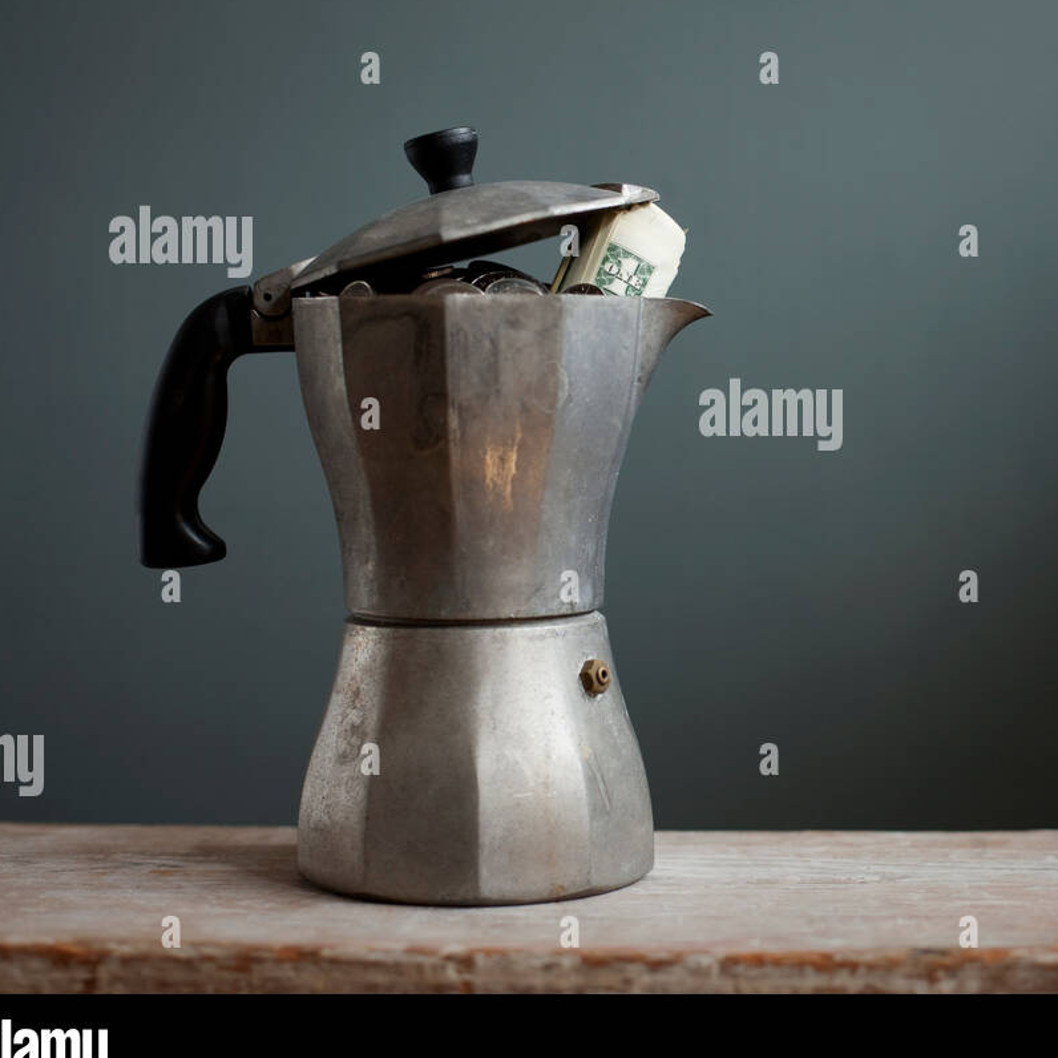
true length of the black plastic handle at 189,433 (millimeters): 89
the black plastic handle at 189,433 distance to camera (millimeters): 723
the vintage aluminum coffee maker at 447,538 major axis length (millimeters): 228
length estimate for the hinged metal lid at 449,219 (millimeters): 121
the coffee pot base at 475,766 real width (millimeters): 100
the black plastic handle at 189,433 width estimate (millimeters): 24
